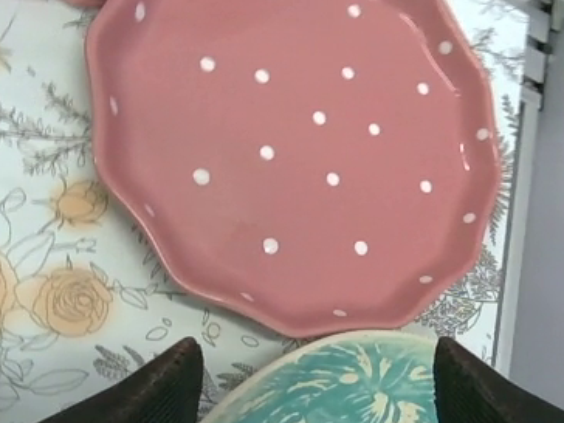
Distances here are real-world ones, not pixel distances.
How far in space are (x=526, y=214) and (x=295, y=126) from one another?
6.52 inches

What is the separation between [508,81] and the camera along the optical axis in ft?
1.155

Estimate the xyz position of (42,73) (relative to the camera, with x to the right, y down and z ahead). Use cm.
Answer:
(-9.5, -5.4, 25.5)

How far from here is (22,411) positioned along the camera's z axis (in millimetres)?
222

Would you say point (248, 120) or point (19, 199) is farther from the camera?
point (248, 120)

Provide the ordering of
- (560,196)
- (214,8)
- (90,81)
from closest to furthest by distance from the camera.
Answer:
1. (90,81)
2. (214,8)
3. (560,196)

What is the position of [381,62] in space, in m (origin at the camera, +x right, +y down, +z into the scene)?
(0.050, -0.073, 0.306)

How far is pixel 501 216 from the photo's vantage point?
0.328 metres

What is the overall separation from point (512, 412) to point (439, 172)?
0.738 feet

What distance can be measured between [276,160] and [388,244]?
0.065 metres

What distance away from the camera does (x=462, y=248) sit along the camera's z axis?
287mm

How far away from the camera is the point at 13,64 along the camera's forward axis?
251mm

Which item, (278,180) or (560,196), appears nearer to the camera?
(278,180)

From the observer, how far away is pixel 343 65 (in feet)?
0.978

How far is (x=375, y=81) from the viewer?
30.3cm

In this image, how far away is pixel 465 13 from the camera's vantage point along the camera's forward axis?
35.0 centimetres

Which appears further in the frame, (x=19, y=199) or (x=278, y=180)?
(x=278, y=180)

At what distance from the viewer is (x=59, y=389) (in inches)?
8.97

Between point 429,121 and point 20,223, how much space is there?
0.195m

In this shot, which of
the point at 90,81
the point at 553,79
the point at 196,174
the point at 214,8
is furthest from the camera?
the point at 553,79

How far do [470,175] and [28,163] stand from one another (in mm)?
202

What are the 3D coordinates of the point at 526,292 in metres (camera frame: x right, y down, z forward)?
(0.149, 0.049, 0.358)

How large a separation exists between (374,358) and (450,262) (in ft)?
0.213
